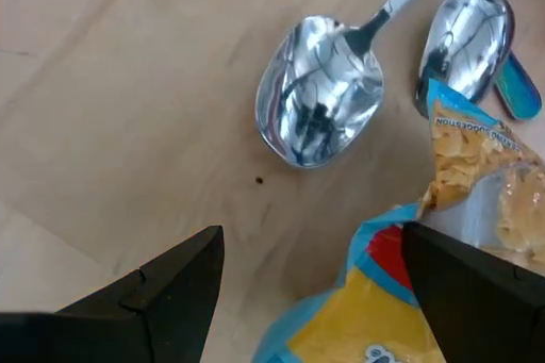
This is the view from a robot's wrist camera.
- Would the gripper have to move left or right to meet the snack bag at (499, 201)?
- Right.
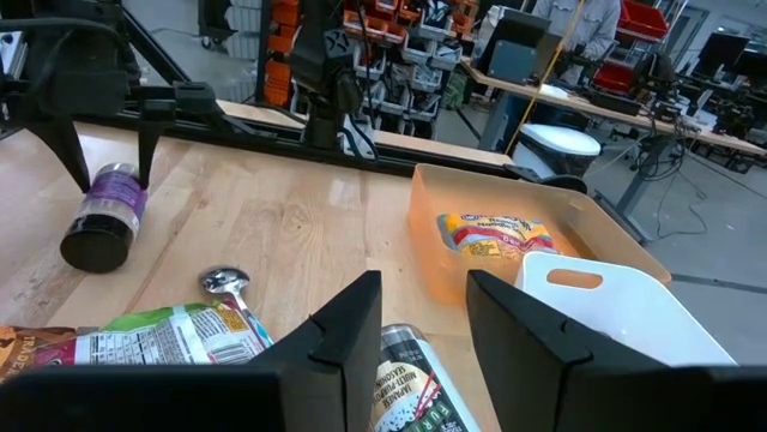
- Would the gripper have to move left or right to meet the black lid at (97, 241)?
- Left.
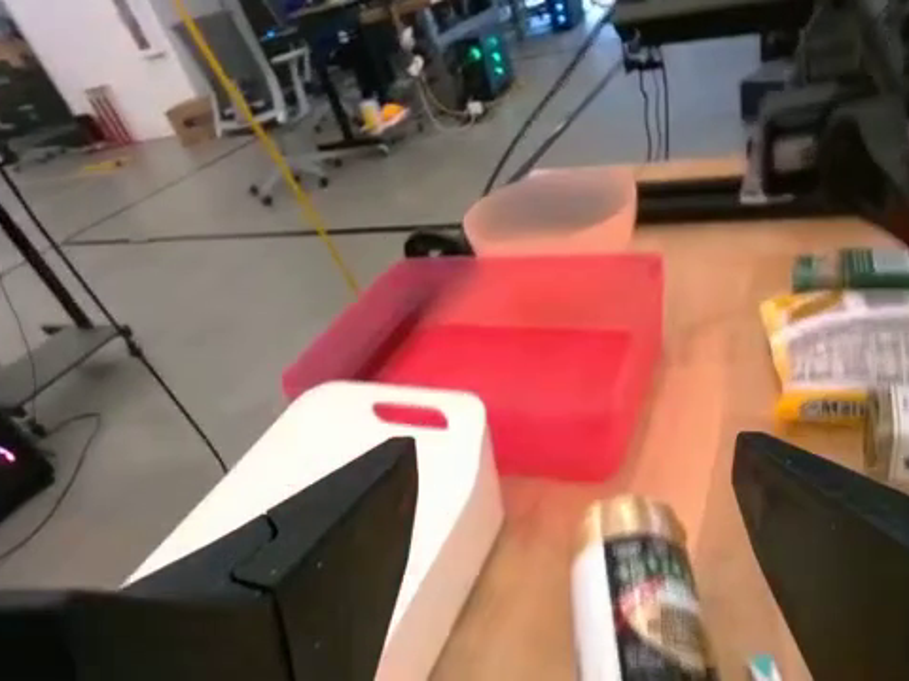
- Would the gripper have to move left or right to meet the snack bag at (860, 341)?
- Right.
